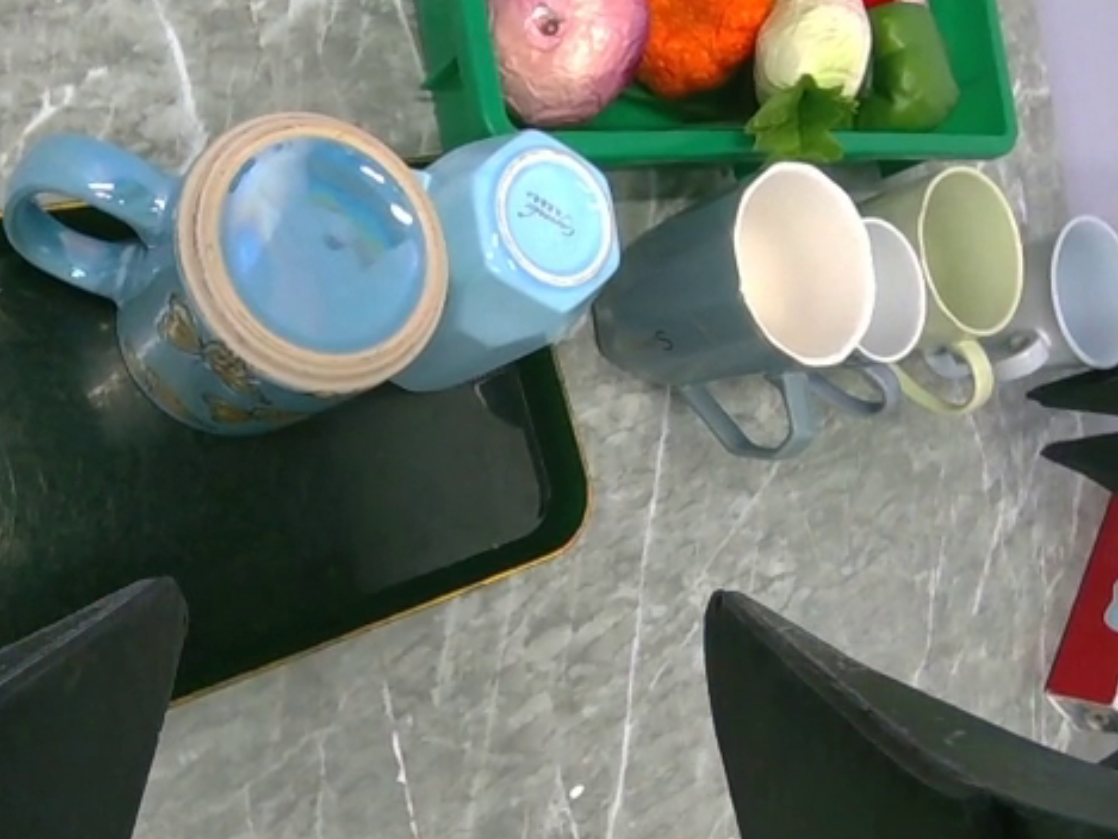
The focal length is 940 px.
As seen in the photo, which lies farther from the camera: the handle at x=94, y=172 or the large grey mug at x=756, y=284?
large grey mug

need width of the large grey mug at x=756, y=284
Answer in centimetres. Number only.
9.6

